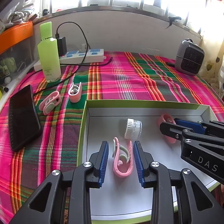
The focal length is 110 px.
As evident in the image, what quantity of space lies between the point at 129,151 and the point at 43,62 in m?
0.26

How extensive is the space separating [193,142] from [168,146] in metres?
0.07

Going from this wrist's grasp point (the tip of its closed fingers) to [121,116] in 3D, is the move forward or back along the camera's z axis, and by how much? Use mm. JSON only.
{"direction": "forward", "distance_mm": 41}

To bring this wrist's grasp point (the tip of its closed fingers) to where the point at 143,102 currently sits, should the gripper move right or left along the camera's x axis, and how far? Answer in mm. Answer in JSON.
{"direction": "right", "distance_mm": 35}

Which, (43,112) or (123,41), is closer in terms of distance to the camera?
(43,112)

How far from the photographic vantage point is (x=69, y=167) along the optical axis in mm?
114

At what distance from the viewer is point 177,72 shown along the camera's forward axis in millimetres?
320

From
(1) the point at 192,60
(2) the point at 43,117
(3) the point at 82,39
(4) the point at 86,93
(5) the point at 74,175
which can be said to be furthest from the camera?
(3) the point at 82,39

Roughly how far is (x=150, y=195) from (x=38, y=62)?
1.549ft

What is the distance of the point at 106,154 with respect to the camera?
99 mm

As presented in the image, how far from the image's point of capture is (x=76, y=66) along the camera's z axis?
0.29m

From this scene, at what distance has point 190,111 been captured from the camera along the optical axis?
0.17 m

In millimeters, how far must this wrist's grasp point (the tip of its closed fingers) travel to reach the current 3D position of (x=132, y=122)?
32

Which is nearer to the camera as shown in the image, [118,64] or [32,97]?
[32,97]

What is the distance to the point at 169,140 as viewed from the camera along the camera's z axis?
0.457ft

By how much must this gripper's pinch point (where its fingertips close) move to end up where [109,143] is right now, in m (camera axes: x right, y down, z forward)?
(-0.014, 0.001, 0.010)

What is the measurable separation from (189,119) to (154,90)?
0.10 metres

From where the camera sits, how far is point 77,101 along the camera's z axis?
18.7cm

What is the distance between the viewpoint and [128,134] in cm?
13.2

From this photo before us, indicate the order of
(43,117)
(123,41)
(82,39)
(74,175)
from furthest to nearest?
(123,41)
(82,39)
(43,117)
(74,175)

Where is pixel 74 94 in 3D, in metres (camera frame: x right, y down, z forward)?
(-0.066, -0.031, 0.177)

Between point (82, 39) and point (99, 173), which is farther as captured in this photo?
point (82, 39)

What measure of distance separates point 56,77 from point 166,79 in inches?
11.84

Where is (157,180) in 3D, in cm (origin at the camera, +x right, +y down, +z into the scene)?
(3.0, 4.6, 5.6)

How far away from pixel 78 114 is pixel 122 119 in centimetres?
7.3

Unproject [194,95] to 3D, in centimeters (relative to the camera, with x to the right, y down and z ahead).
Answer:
(23.1, -5.0, 23.1)

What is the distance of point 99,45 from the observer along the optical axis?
432 millimetres
